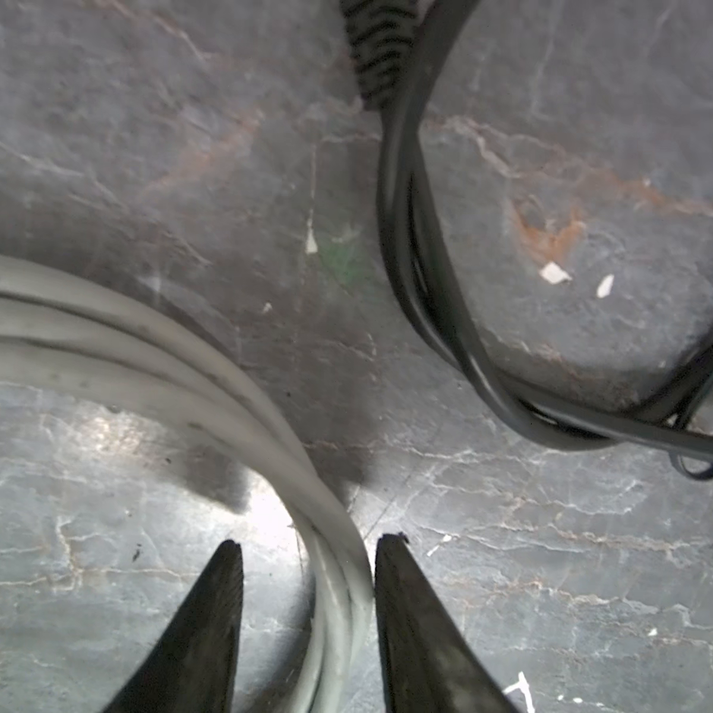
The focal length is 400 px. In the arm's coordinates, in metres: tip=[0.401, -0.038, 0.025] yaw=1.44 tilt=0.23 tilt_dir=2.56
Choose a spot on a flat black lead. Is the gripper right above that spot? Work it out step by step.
Flat black lead: at (407, 247)
Where the gripper would land: (303, 554)
Gap right in the image ≈ 0.019 m
Gap up in the image ≈ 0.069 m
Image right, in the arm's axes = (cos(yaw), sin(yaw)) = (cos(1.44), sin(1.44)) = (0.130, 0.991)
Image up, in the arm's axes = (-sin(yaw), cos(yaw)) = (-0.991, 0.130)
Move = gap right × image right + gap up × image up = 0.019 × (0.130, 0.991) + 0.069 × (-0.991, 0.130) = (-0.066, 0.028) m
Target = tip + move = (0.401, -0.038) + (-0.066, 0.028) = (0.335, -0.010) m
Distance to move = √((-0.066)² + 0.028²) = 0.072 m
Lined up (within 0.02 m)? 0.072 ≥ 0.02, so no
